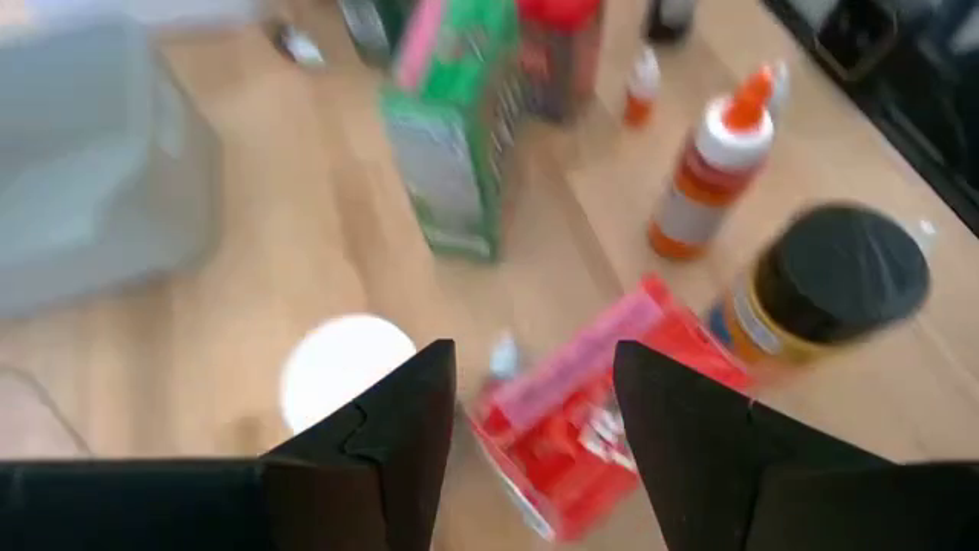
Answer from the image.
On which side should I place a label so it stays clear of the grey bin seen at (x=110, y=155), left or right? right
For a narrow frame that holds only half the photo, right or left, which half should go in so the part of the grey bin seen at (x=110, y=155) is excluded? right
